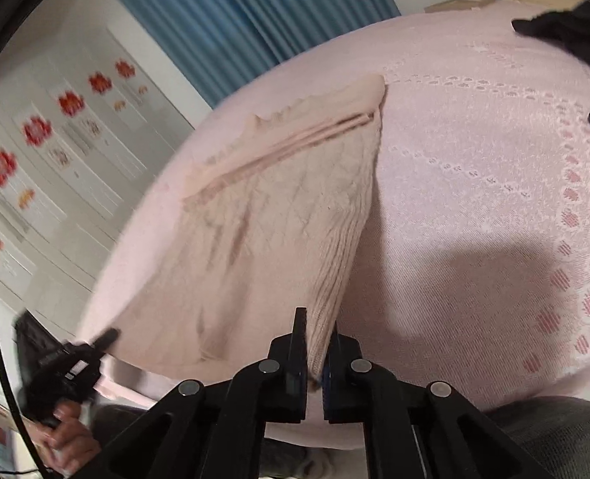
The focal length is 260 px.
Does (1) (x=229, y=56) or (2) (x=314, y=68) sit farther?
(1) (x=229, y=56)

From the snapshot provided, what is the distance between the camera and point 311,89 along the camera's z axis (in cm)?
55.5

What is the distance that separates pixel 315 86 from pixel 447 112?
0.418 metres

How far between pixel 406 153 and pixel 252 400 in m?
0.240

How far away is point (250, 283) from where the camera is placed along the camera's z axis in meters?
0.222

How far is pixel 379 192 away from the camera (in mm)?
211

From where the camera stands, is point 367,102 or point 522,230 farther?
point 367,102

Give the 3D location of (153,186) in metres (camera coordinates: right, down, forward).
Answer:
(-0.612, -0.232, 0.977)

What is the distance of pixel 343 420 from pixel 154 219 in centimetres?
67.7

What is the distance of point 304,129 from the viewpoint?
33.7cm

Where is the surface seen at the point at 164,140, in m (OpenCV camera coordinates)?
(-1.218, -0.919, 2.034)

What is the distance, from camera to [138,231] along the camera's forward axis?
0.657m

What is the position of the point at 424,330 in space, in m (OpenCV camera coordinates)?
(0.071, 0.050, 0.123)

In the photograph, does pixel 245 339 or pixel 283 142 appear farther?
pixel 283 142

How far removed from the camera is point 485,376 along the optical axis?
87mm

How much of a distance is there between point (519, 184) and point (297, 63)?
1194 millimetres

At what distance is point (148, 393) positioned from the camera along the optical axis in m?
0.223

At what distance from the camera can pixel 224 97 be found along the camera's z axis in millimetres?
2087

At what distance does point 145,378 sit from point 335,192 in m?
0.303

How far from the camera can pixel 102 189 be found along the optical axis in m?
1.420

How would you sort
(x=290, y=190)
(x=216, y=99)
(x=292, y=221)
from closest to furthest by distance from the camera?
(x=292, y=221)
(x=290, y=190)
(x=216, y=99)

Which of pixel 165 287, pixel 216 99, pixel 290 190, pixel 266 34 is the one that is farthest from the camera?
pixel 216 99

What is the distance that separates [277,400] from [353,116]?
12.52 inches
